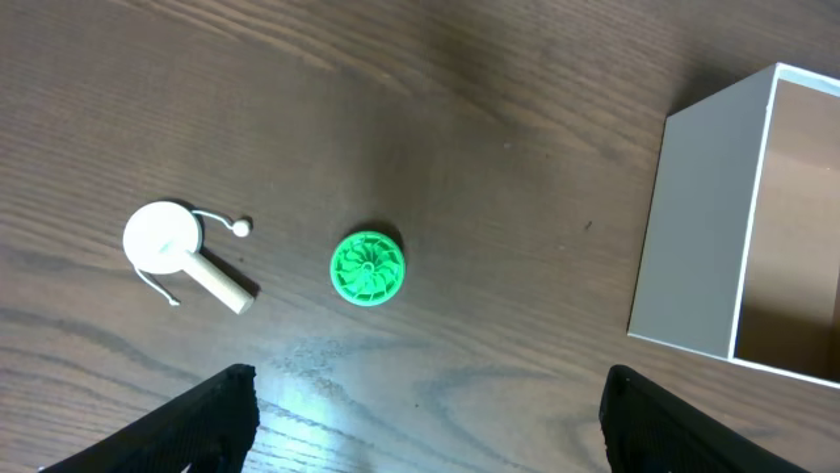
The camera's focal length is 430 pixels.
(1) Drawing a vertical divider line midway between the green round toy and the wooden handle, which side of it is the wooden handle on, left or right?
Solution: Left.
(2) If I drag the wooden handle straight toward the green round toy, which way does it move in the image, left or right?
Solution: Right.
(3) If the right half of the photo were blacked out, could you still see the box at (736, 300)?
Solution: No.
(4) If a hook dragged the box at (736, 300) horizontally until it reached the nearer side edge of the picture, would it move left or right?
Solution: Right.
